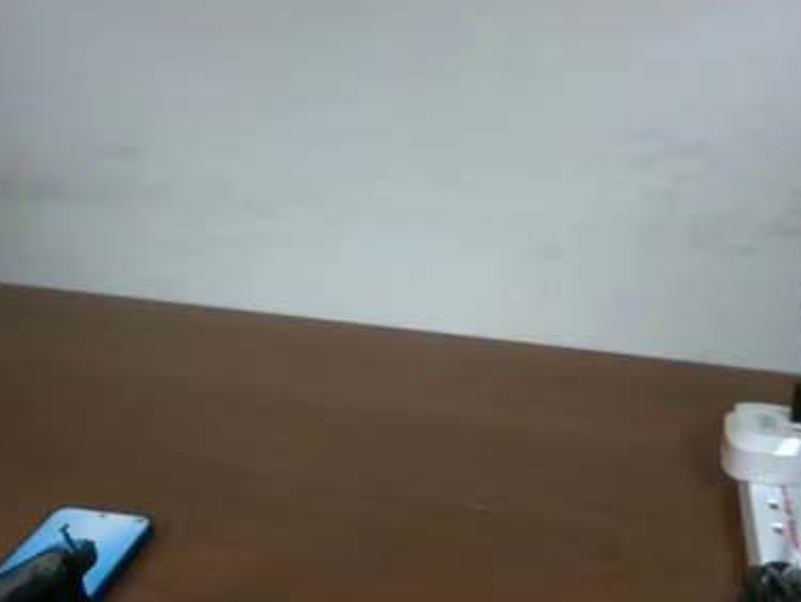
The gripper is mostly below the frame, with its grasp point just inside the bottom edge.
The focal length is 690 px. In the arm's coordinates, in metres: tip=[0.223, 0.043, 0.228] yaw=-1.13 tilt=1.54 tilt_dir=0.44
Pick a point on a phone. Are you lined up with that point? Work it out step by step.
Phone: pixel (117, 530)
Spot straight below the gripper: below the picture
Error right in the picture ≈ -0.207 m
Error up in the picture ≈ 0.274 m
Picture right, in the arm's axes = (cos(yaw), sin(yaw)) = (cos(-1.13), sin(-1.13)) = (0.427, -0.904)
Picture up, in the arm's axes = (-sin(yaw), cos(yaw)) = (0.904, 0.427)
Move = error right × picture right + error up × picture up = -0.207 × (0.427, -0.904) + 0.274 × (0.904, 0.427) = (0.159, 0.304) m
Goal = tip + move = (0.223, 0.043) + (0.159, 0.304) = (0.382, 0.347) m
Length of the move = √(0.159² + 0.304²) = 0.343 m
Lined up (within 0.02 m)? 0.343 ≥ 0.02, so no
